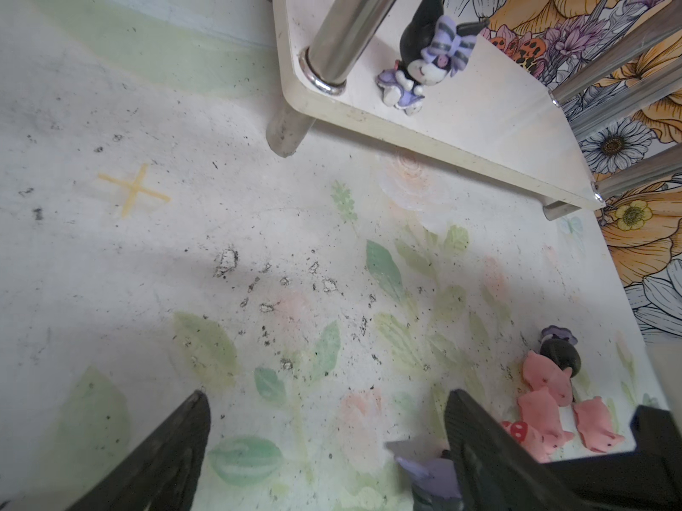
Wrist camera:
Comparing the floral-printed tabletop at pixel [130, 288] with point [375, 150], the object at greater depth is point [375, 150].
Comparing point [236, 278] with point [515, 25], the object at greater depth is point [515, 25].
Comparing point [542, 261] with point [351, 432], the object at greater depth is point [542, 261].
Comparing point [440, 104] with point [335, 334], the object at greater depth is point [440, 104].
